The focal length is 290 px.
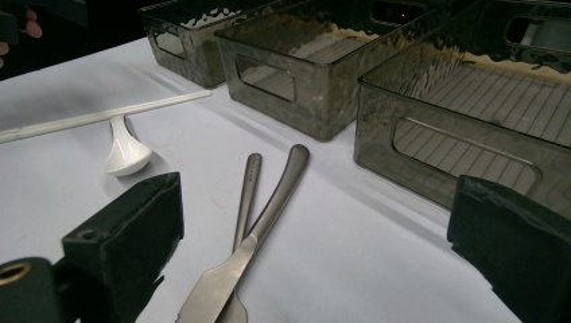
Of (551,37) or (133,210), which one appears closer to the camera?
(133,210)

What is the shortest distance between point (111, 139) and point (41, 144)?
0.261ft

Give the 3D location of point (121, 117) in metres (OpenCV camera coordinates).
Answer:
(-0.183, -0.049, 0.327)

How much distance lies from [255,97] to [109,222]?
260 millimetres

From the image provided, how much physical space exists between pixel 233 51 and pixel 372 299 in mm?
250

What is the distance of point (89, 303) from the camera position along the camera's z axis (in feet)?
0.198

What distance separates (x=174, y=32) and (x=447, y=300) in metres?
0.381

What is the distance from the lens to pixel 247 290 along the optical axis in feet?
0.579

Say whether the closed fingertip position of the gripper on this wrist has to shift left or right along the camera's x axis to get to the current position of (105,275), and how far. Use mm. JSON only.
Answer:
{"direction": "left", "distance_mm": 45}

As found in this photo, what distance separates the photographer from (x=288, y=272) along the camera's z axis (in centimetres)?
18.2

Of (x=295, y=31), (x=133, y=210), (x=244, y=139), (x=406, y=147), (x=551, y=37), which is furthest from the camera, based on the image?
(x=295, y=31)

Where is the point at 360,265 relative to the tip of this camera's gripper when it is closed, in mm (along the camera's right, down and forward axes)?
(38, 58, 68)

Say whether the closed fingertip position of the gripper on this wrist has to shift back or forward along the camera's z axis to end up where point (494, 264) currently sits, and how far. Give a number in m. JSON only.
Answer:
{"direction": "back", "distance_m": 0.041}

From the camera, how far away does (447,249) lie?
18.4 centimetres

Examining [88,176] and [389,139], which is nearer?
[389,139]

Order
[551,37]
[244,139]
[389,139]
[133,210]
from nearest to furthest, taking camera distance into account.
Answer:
1. [133,210]
2. [389,139]
3. [244,139]
4. [551,37]

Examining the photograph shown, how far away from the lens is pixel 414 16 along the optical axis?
0.405m

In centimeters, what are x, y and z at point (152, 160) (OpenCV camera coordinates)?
(-12.5, -0.1, 27.6)

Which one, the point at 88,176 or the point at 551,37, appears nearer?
the point at 88,176

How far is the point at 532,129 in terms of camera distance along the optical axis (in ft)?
0.869

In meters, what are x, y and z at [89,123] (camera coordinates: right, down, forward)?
(-0.227, -0.045, 0.338)

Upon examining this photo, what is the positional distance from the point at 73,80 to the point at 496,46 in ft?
1.899

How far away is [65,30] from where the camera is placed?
53.5 cm

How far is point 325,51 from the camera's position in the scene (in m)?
0.439

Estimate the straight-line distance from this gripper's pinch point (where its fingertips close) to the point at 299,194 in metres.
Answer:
0.118

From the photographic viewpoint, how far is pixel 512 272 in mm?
67

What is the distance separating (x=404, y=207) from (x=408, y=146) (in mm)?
72
